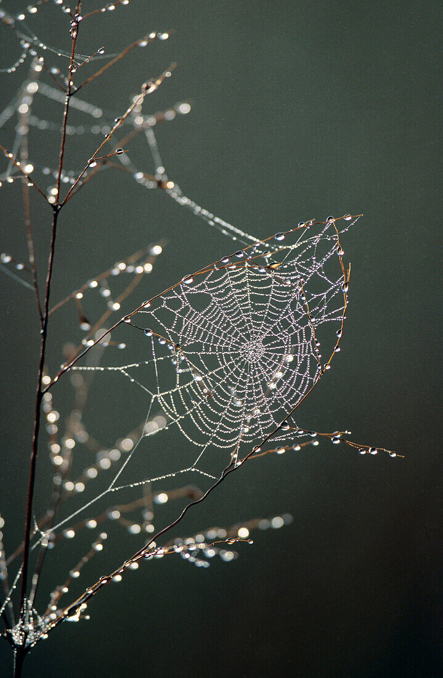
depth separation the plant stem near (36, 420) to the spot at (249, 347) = 0.112m
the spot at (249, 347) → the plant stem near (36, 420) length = 0.148m
